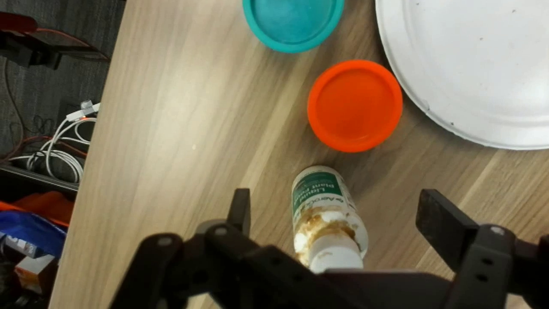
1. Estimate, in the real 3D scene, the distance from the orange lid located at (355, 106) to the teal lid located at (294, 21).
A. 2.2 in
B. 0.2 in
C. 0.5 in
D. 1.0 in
A. 2.2 in
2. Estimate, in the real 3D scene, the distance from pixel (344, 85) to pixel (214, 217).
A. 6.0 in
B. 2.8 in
A. 6.0 in
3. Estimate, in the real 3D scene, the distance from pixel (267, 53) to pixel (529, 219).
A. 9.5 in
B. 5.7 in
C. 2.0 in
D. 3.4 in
A. 9.5 in
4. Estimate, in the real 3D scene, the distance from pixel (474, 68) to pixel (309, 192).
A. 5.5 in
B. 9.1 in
A. 5.5 in
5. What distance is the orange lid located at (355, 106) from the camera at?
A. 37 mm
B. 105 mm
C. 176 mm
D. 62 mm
C. 176 mm
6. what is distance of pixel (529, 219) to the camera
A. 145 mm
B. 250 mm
B. 250 mm
